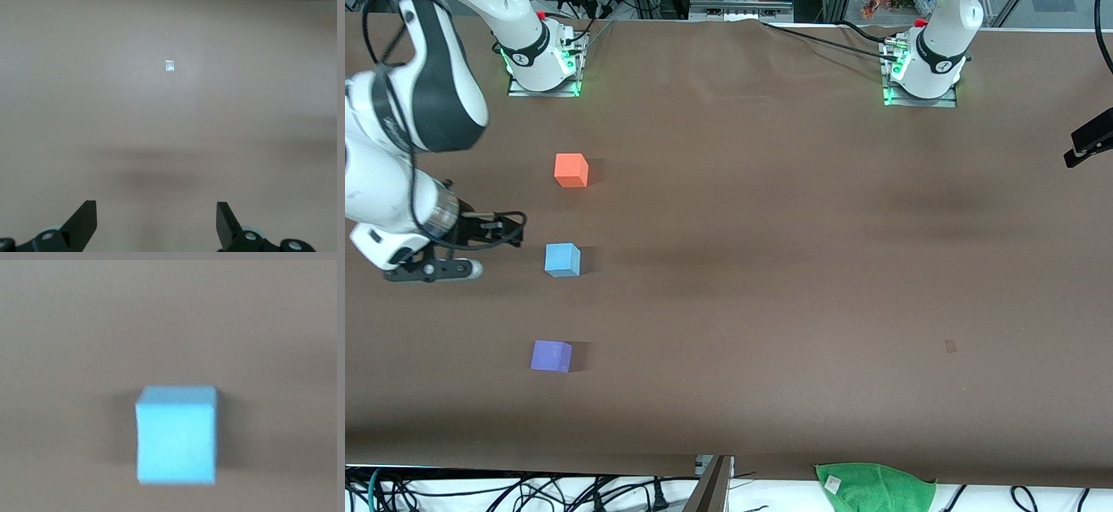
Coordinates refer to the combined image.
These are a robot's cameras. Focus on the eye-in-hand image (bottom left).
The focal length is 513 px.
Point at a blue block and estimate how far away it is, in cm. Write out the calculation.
Position in the image: (179, 434)
Edges: (136, 435), (216, 435)
Span in pixels = 216 - 136 = 80 px
True span ≈ 5.8 cm
Depth = focal length · true span / span in pixels = 513 · 5.8 / 80 = 37.2 cm
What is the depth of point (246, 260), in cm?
41.7
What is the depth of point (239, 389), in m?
0.442
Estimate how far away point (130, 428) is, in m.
0.450
